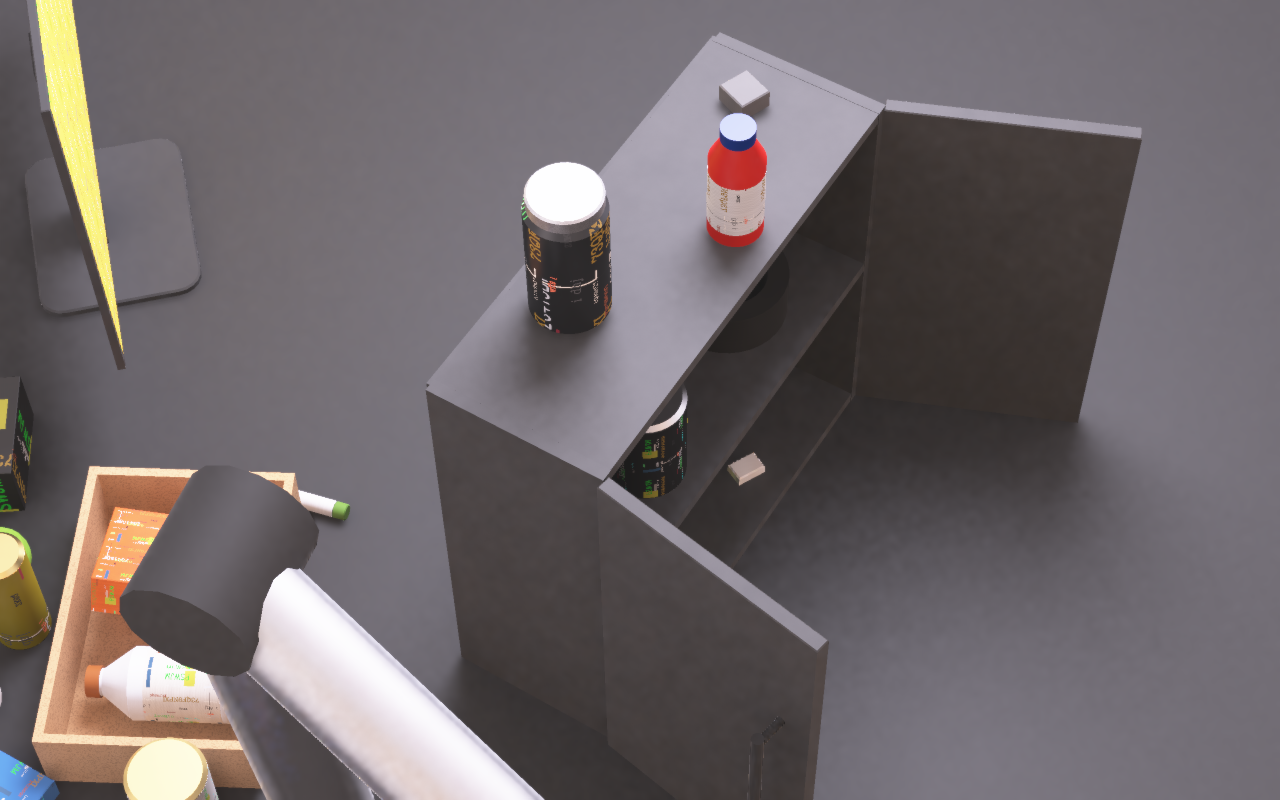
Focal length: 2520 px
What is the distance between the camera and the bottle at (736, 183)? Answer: around 6.8 ft
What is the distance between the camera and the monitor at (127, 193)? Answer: around 9.0 ft
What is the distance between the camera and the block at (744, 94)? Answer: around 7.3 ft
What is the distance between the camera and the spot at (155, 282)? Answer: around 8.7 ft
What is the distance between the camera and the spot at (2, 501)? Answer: around 8.2 ft
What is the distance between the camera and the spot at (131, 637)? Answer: around 7.9 ft
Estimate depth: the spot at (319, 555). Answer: around 8.1 ft
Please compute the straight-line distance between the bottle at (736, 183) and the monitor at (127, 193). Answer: around 3.0 ft
